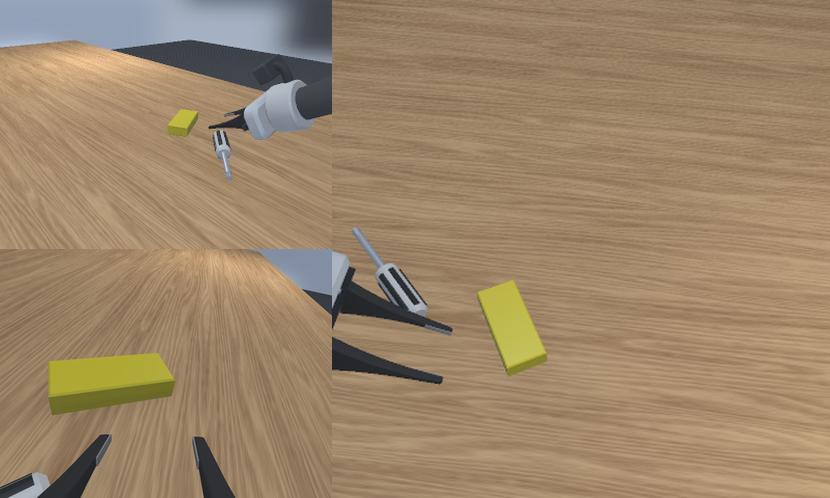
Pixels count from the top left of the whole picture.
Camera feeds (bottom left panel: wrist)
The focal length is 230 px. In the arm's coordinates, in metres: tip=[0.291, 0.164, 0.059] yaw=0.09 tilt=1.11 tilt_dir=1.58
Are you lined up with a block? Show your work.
Block: pixel (107, 382)
Where the gripper would land if lowered vertically: (148, 454)
Offset right in the image ≈ -0.035 m
Offset up in the image ≈ 0.039 m
Image right, in the arm's axes = (cos(yaw), sin(yaw)) = (cos(0.09), sin(0.09)) = (0.996, 0.090)
Image up, in the arm's axes = (-sin(yaw), cos(yaw)) = (-0.090, 0.996)
Move = offset right · image right + offset up · image up = -0.035 · (0.996, 0.090) + 0.039 · (-0.090, 0.996) = (-0.038, 0.036) m
Goal = tip + move = (0.291, 0.164) + (-0.038, 0.036) = (0.253, 0.200) m
Distance to move = √((-0.038)² + 0.036²) = 0.052 m
Lined up (within 0.02 m)? 0.052 ≥ 0.02, so no
